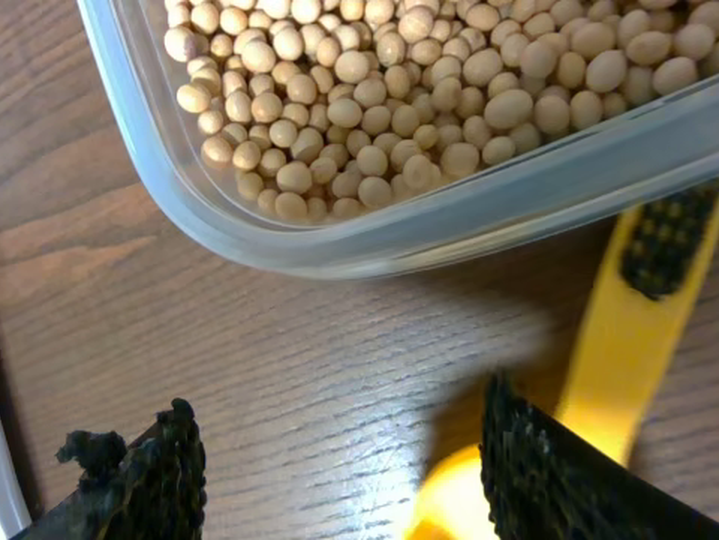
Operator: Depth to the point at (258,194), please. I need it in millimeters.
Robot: 99 mm from the camera.
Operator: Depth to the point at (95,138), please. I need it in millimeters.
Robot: 183 mm from the camera.
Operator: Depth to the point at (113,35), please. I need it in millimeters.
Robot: 94 mm from the camera.
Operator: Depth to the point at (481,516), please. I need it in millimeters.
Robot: 126 mm from the camera.
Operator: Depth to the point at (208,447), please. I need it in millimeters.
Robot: 178 mm from the camera.
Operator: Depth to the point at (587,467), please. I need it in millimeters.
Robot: 69 mm from the camera.
